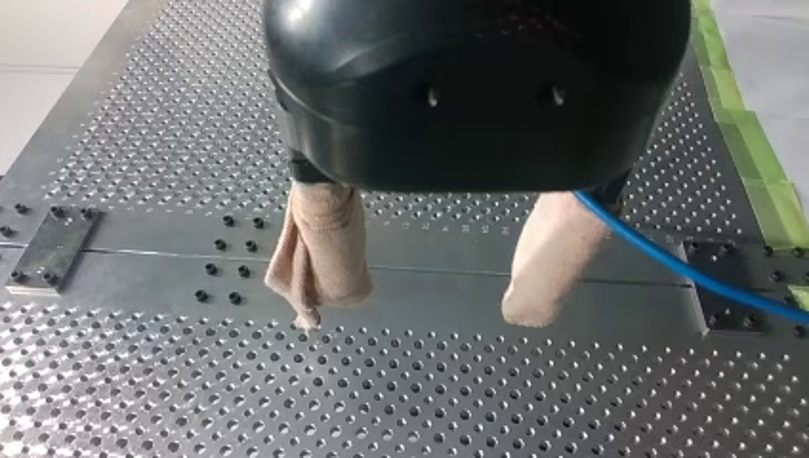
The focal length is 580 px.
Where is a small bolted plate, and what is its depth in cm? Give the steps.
Location: (41, 273)
Edge pixels: (29, 293), (79, 208)
Apparent size = sqrt((79 - 29)^2 + (293 - 208)^2) = 99 px
Real size: about 9.9 cm
Depth = focal length * real size / apparent size = 580 * 9.9 / 99 = 58.0 cm
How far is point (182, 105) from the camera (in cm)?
69.6
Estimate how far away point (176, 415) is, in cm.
45.5
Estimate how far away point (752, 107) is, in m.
0.70
